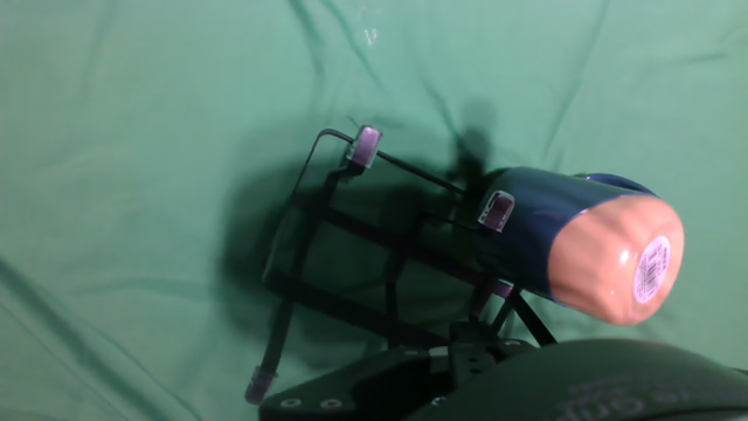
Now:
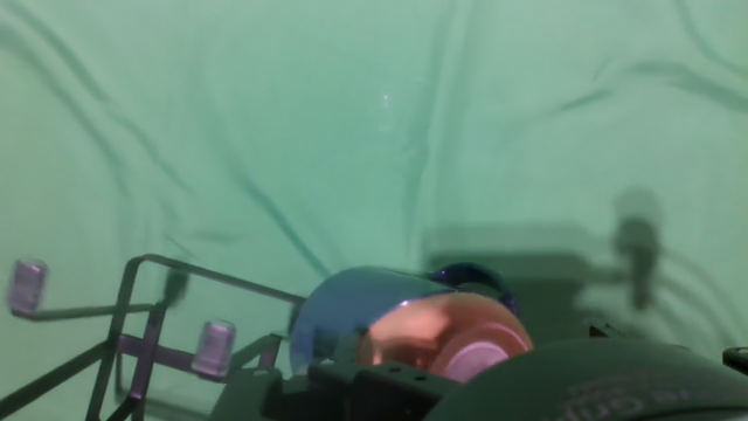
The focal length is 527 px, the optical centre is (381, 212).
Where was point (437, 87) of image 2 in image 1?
[600, 26]
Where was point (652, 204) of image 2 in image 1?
[730, 152]
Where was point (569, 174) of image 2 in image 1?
[679, 119]
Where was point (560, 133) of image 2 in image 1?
[681, 84]
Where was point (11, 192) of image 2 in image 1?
[211, 50]
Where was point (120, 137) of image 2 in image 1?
[323, 18]
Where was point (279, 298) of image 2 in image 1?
[432, 181]
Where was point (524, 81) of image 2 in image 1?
[667, 36]
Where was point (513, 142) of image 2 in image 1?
[646, 84]
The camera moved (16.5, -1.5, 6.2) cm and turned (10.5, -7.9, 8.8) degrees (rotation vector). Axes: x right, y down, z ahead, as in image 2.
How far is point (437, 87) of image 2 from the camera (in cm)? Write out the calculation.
Same point in image 1: (600, 26)
Lens distortion: small
With the camera's turn undone = (600, 26) rotated by (-10.5, 7.9, -8.8) degrees = (651, 84)
Disparity in x = 651 - 437 = 214 px
Pixels from centre = 651 - 381 = 270 px
Depth = (focal length * move right - pixels from centre * move ahead) / disparity = (527 * 16.5 - 270 * 6.2) / 214 = (8695.5 - 1674) / 214 = 7021.5 / 214 = 32.8 cm
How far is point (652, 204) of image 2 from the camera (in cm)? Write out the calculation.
Same point in image 1: (730, 152)
Lens distortion: small
With the camera's turn undone = (730, 152) rotated by (-10.5, 7.9, -8.8) degrees = (832, 184)
Disparity in x = 832 - 652 = 180 px
Pixels from centre = 832 - 381 = 451 px
Depth = (focal length * move right - pixels from centre * move ahead) / disparity = (527 * 16.5 - 451 * 6.2) / 180 = (8695.5 - 2796.2) / 180 = 5899.3 / 180 = 32.8 cm
